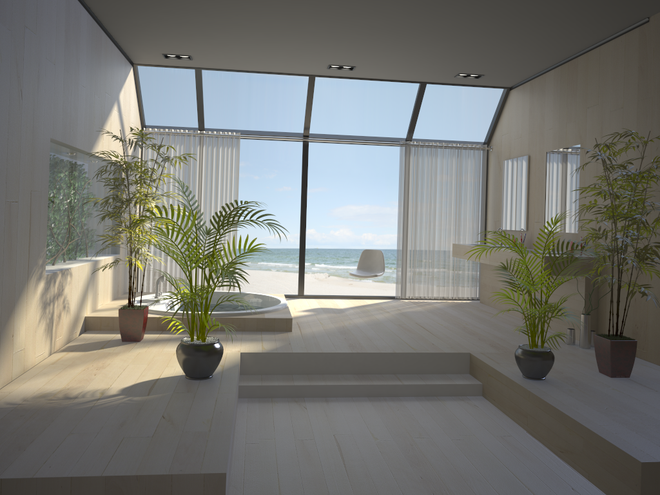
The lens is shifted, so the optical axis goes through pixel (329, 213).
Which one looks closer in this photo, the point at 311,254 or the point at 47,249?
the point at 47,249

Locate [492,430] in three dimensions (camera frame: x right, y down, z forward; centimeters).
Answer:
(103, 138, 363)

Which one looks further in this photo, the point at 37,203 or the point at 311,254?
the point at 311,254

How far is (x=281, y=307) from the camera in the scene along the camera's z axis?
18.7 ft

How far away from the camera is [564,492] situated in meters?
2.81

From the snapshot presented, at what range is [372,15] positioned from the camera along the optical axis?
477 cm

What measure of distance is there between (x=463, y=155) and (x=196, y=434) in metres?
5.79

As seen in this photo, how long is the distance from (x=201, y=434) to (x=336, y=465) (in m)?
0.78

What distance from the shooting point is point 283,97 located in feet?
58.0

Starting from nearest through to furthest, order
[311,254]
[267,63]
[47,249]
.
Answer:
[47,249] → [267,63] → [311,254]

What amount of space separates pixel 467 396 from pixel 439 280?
3.28 meters

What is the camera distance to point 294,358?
442 centimetres

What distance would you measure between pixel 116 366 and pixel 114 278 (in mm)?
2311

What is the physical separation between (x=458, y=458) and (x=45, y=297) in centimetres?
296

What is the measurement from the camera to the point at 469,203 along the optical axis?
761 cm

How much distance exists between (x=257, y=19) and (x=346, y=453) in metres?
3.57

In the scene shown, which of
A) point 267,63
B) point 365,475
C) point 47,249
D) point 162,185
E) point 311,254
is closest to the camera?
point 365,475

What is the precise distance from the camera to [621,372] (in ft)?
13.0

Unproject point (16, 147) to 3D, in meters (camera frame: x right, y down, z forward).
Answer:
(-1.91, -0.40, 3.47)

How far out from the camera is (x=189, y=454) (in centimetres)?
249

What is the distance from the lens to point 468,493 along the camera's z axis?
2.77 metres

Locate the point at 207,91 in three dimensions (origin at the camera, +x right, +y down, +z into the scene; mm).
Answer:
(-3675, -3635, 17079)
